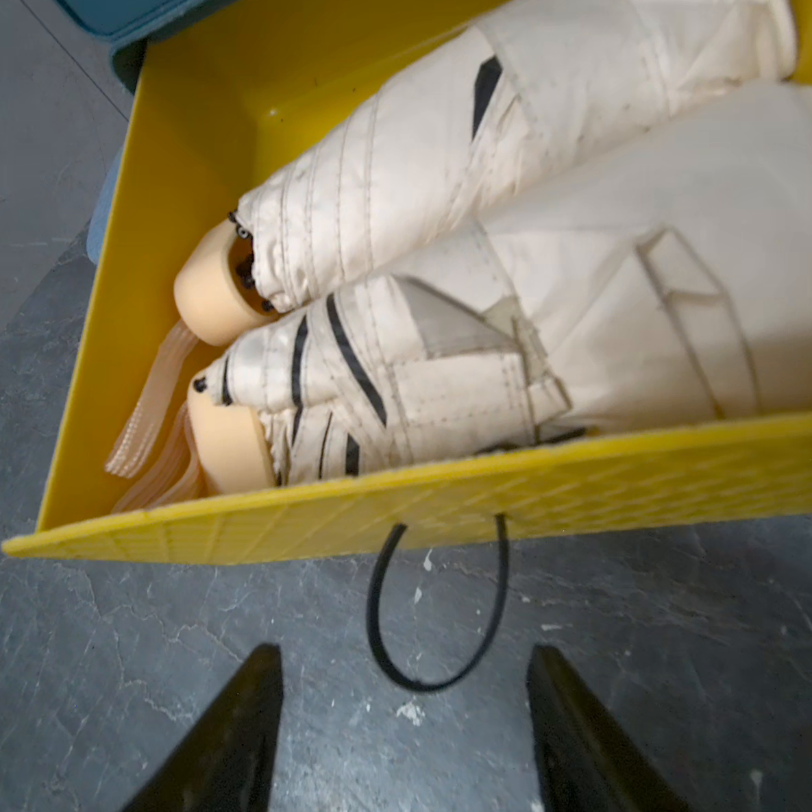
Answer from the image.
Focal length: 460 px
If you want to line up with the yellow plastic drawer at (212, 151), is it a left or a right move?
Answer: It's left for the yellow plastic drawer at (212, 151).
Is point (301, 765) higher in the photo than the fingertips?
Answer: No.
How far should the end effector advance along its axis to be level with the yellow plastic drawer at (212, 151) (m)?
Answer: It's 0.141 m.
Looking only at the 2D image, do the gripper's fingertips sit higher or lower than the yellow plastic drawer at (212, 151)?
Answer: The gripper's fingertips are lower in the 2D image.
